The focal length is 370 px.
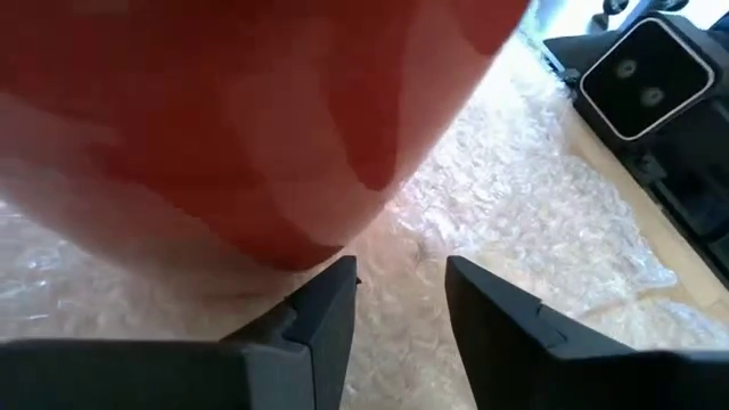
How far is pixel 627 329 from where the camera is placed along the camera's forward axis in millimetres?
138

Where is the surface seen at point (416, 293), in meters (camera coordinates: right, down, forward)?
(0.016, 0.028, 0.122)

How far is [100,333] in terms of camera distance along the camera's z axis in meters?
0.093

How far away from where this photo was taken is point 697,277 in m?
0.163

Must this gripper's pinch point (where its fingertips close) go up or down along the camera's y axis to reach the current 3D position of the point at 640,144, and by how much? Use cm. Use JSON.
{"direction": "up", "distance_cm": 5.1}

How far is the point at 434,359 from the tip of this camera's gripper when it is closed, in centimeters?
3.0

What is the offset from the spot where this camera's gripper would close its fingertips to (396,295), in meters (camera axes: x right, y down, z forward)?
(-0.001, 0.009, 0.011)

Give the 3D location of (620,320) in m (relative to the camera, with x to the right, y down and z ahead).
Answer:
(0.097, 0.043, 0.140)

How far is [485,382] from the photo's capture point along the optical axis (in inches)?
3.12

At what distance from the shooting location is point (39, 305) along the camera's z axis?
9.2 centimetres

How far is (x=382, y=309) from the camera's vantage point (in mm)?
116

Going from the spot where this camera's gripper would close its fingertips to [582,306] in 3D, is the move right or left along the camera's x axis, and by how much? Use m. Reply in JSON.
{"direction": "right", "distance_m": 0.071}

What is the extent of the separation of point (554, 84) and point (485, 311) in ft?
0.580

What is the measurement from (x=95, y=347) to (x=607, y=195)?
0.646 ft

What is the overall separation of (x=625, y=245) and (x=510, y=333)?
0.127 meters

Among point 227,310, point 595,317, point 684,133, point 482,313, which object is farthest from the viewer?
point 684,133

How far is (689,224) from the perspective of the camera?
18.0 centimetres

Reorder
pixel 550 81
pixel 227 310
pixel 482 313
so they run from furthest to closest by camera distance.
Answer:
pixel 550 81 → pixel 227 310 → pixel 482 313

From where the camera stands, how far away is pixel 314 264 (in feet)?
0.378

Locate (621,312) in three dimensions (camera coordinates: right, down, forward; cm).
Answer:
(9.8, 4.1, 14.2)

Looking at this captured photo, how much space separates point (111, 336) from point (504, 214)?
0.449ft

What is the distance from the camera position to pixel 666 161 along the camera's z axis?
182 mm

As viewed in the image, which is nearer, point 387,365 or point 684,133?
point 387,365

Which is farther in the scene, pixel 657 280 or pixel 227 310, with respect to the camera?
pixel 657 280

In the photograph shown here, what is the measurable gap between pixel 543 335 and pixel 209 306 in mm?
86

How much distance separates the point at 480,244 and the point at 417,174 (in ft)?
0.119
